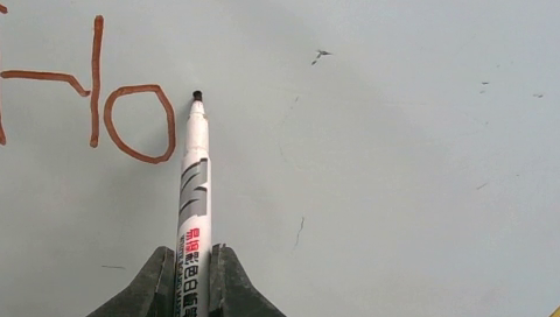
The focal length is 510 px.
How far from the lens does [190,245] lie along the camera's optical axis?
140 mm

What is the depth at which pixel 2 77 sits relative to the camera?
0.575ft

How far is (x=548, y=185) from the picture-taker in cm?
25.9

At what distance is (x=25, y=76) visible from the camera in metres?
0.177

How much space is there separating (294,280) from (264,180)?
7.1 cm

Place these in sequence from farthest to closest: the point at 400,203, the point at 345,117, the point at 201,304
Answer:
the point at 400,203 → the point at 345,117 → the point at 201,304

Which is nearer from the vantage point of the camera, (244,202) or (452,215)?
(244,202)

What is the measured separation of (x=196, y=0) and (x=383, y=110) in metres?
0.088

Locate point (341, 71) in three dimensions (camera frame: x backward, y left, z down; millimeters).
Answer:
(-201, -23, -33)

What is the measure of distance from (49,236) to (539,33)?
22.0 cm

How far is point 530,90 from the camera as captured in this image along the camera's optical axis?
0.223 m

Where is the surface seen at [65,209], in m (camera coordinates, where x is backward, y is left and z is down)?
(-0.214, 0.095, 0.022)

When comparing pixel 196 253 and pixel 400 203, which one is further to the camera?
pixel 400 203

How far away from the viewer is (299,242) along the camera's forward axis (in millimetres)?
252

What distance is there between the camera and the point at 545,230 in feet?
0.913

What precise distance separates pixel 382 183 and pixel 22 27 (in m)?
0.162

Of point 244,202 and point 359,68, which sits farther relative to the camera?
point 244,202

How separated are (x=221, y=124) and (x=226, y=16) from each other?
1.72 inches

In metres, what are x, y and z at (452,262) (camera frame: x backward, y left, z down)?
(-0.281, -0.092, 0.057)

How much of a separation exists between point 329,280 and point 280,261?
33mm

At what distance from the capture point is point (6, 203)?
206 millimetres

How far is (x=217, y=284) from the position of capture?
4.35 inches

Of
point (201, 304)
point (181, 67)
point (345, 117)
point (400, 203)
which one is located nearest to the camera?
point (201, 304)
